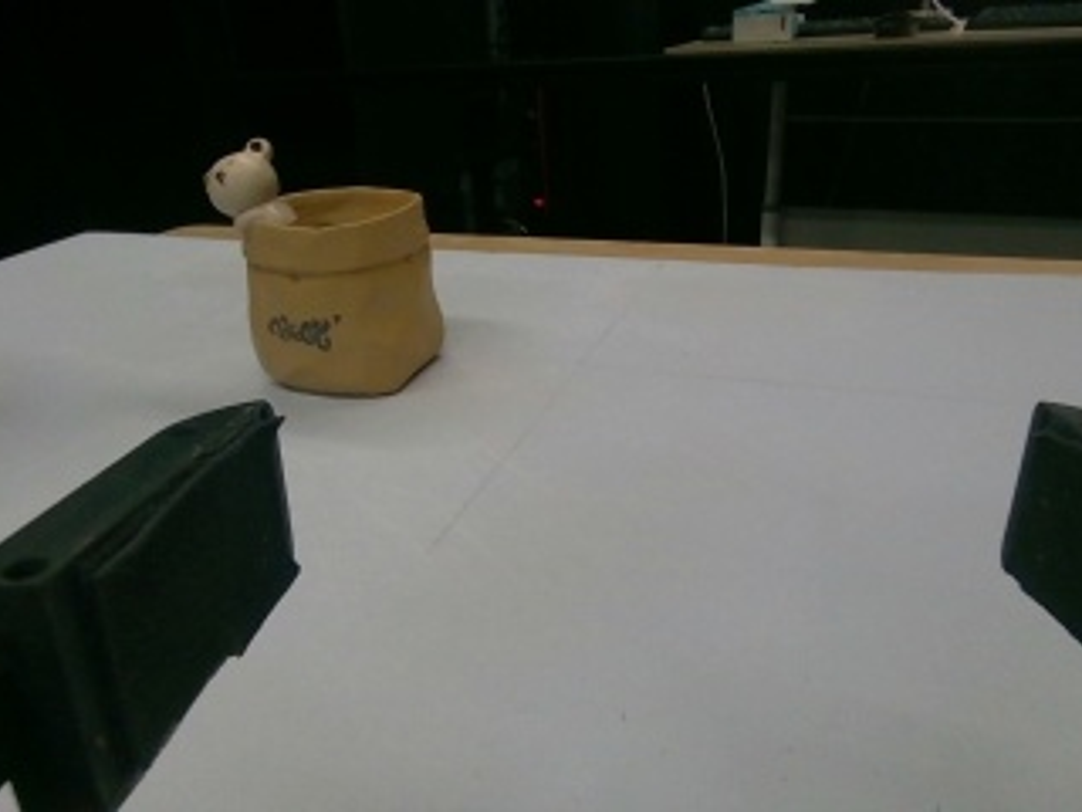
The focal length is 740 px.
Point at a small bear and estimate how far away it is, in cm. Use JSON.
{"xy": [245, 187], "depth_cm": 28.9}
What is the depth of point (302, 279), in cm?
29.6
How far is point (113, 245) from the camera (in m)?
0.58
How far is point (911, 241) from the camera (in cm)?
164.4
